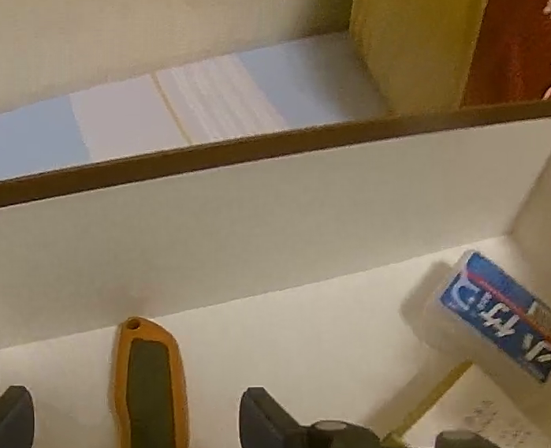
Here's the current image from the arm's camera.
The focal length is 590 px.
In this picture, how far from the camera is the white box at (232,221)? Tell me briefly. Estimated at 0.268 meters.
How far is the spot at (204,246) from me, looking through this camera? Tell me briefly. Approximately 0.274 meters.
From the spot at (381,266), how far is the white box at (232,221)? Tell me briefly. I get 0.120 meters.
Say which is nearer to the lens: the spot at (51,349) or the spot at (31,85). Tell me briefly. The spot at (51,349) is closer to the camera.
